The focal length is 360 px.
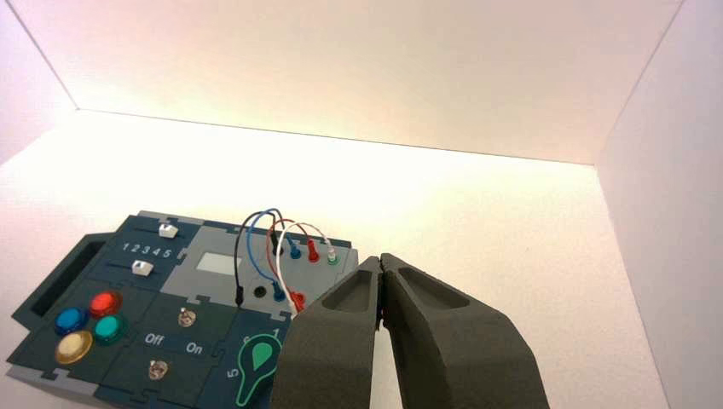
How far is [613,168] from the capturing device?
576mm

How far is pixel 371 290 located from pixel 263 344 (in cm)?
28.0

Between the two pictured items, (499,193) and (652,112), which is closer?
(652,112)

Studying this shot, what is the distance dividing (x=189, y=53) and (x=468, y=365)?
76.0cm

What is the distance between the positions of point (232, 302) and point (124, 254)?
6.49 inches

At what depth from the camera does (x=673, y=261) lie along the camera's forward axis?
0.417 meters

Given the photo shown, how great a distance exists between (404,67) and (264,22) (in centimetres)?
24.6

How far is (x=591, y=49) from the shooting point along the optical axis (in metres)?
0.520

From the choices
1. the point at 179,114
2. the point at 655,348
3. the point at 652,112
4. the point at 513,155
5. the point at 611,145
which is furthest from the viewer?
the point at 179,114

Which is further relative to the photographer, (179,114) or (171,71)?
(179,114)

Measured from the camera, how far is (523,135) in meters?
0.637

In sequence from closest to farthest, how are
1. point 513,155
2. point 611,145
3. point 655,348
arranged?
point 655,348, point 611,145, point 513,155

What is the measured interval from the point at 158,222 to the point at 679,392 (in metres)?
0.638

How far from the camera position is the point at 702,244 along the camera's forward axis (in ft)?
1.246

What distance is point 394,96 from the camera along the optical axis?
25.26 inches

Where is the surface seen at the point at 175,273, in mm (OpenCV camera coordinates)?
(-216, 83, 423)

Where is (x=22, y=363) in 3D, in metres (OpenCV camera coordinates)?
(-0.333, 0.160, 0.357)

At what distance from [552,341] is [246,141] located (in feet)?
2.043

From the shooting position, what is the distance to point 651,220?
18.25 inches

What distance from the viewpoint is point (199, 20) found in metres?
0.626

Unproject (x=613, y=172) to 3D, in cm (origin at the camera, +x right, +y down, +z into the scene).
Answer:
(40.5, -4.8, 57.5)

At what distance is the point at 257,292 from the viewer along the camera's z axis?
1.309 feet
